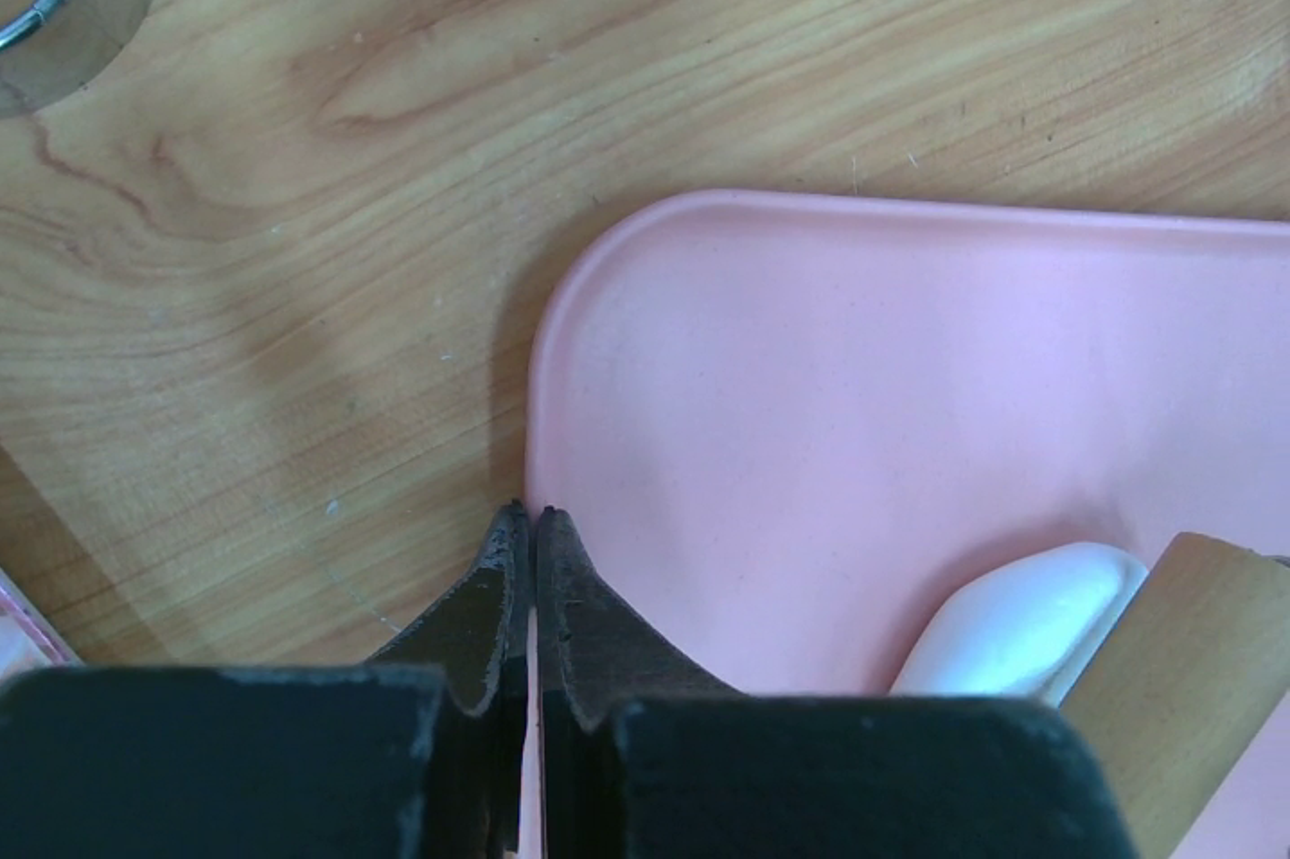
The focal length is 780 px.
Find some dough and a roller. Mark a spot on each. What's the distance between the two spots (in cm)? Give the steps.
Dough: pixel (1016, 617), depth ≈ 17.6 cm
Roller: pixel (1186, 644), depth ≈ 16.6 cm
Difference across the image ≈ 3.1 cm
Depth difference = 17.6 - 16.6 = 1.0 cm
Distance = sqrt(difference across the image^2 + depth difference^2) = sqrt(3.1^2 + 1.0^2) = 3.3 cm
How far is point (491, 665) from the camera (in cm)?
7.8
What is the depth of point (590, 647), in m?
0.083
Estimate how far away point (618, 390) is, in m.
0.154
